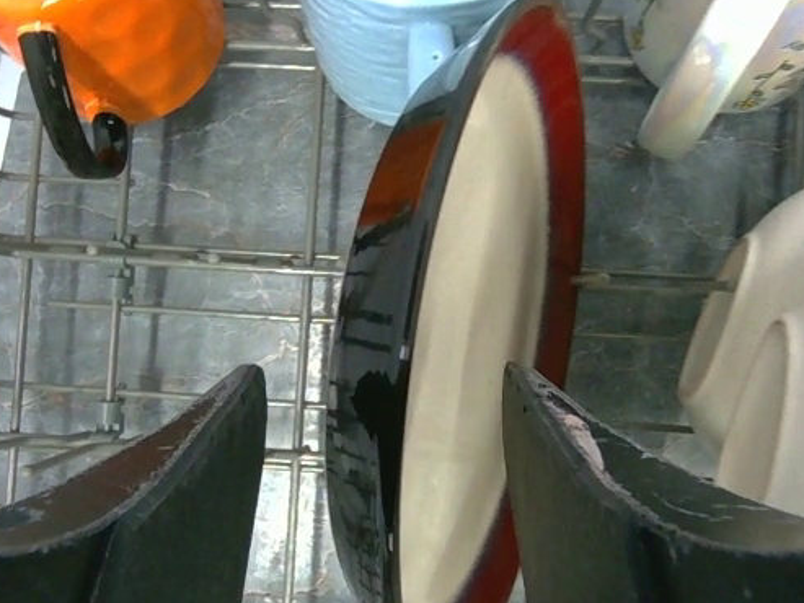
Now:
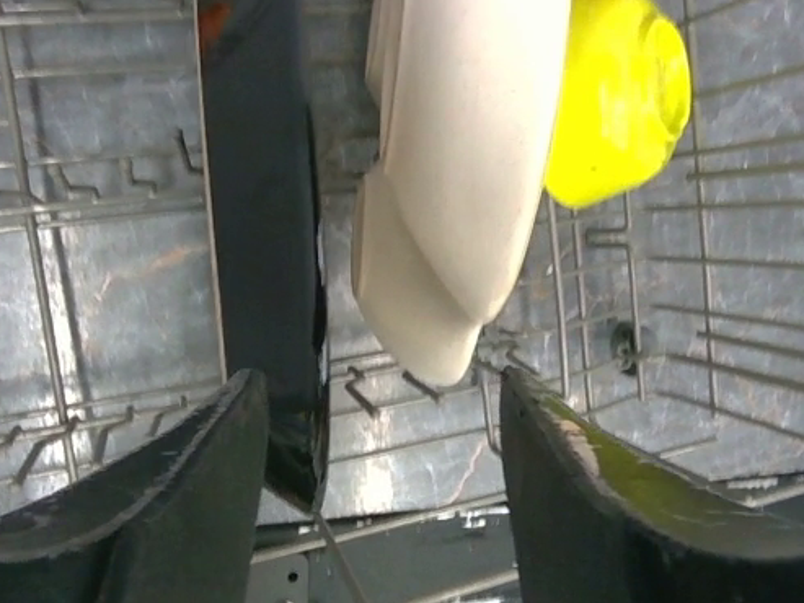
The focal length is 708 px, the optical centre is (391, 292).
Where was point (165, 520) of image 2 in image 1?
on the gripper
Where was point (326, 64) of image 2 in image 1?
[631, 332]
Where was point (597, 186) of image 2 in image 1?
out of view
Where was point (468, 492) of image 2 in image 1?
out of view
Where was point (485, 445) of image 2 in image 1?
out of view
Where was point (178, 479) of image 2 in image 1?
on the gripper
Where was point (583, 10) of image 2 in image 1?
out of view
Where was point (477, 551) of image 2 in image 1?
out of view
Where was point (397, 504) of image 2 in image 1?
out of view
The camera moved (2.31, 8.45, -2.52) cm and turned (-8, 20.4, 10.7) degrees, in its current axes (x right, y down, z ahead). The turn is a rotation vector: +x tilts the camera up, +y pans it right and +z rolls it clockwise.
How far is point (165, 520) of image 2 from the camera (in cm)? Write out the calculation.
In image 1: it moves with the camera, so can't triangulate
Estimated depth ~ 7.9 cm
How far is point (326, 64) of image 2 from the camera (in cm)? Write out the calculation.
In image 1: (631, 332)
Lens distortion: small
Corrected for the turn = (631, 332) rotated by (8, -20.4, -10.7) degrees = (366, 213)
Parallax in y = 213 - 64 = 149 px
Pixels from centre = 213 - 292 = -79 px
Depth = (focal length * move down - pixels from centre * move ahead) / parallax = (708 * 8.45 - (-79) * (-2.52)) / 149 = (5982.6 - 199.08) / 149 = 5783.52 / 149 = 38.8 cm
